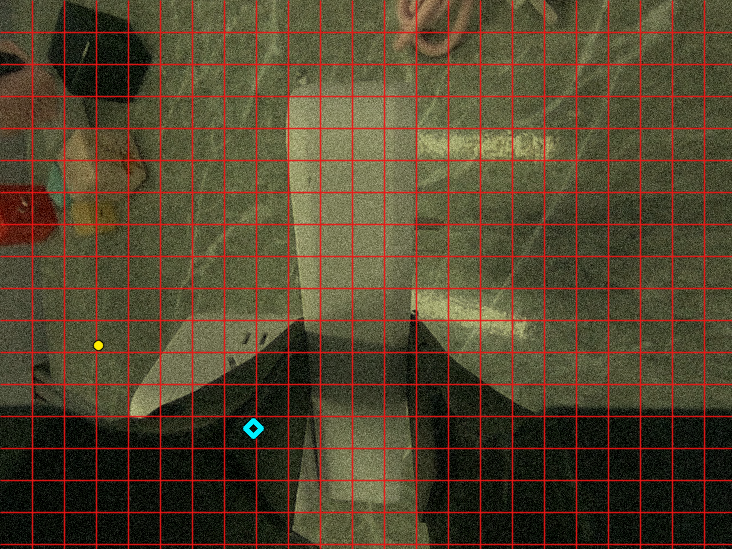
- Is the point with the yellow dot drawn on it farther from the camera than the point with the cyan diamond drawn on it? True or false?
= True
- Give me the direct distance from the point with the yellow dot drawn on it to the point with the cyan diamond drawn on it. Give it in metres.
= 0.621
